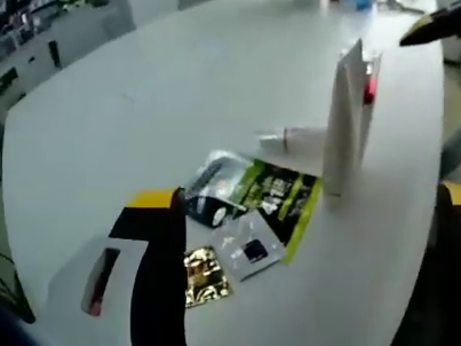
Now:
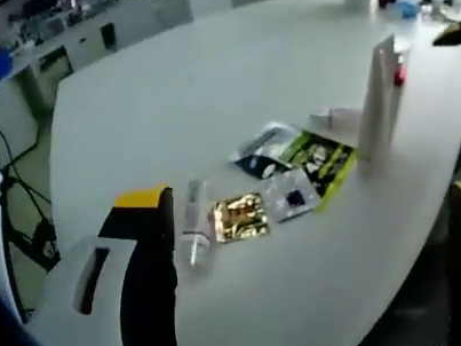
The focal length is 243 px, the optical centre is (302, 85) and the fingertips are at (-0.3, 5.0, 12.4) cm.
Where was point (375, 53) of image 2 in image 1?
[340, 66]
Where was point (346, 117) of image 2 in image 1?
[303, 139]
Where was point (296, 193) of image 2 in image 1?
[256, 243]
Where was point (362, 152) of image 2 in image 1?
[329, 187]
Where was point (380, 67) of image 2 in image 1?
[346, 81]
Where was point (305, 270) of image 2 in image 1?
[282, 333]
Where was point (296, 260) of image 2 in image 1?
[269, 323]
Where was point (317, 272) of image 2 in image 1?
[296, 333]
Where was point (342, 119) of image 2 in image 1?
[299, 142]
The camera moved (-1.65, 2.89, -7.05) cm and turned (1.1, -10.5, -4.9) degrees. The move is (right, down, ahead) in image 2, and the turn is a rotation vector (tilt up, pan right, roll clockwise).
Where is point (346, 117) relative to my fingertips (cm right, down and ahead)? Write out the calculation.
In image 1: (303, 139)
Lens distortion: small
With the camera's turn undone = (303, 139) rotated by (-1.1, 10.5, 4.9) degrees = (343, 147)
Parallax in y = 147 − 117 = 30 px
Pixels from centre = 147 − 85 = 62 px
Depth = (focal length × move down − pixels from centre × move ahead) ÷ parallax = (243 × 2.89 − 62 × (-7.05)) ÷ 30 = (702.27 − (-437.1)) ÷ 30 = 1139.37 ÷ 30 = 38.0 cm
Right of the camera = (x − centre x) × depth ÷ focal length = (346 − 302) × 38.0 ÷ 243 = 6.9 cm
Down from the camera = (y − centre y) × depth ÷ focal length = (117 − 85) × 38.0 ÷ 243 = 5.0 cm
From the fingertips = (right, down, depth) − fingertips = (6.9, 5.0, 38.0) − (-0.3, 5.0, 12.4) = (7.2, 0.0, 25.6) cm
Between the fingers? no
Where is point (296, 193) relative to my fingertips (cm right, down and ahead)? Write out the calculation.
In image 1: (256, 243)
Lens distortion: too large to triangulate
Estimated depth ≈ 28.5 cm
Right of the camera ≈ -0.7 cm
Down from the camera ≈ 13.6 cm
From the fingertips = (right, down, depth) − fingertips = (-0.7, 13.6, 28.5) − (-0.3, 5.0, 12.4) = (-0.4, 8.6, 16.1) cm
Between the fingers? no
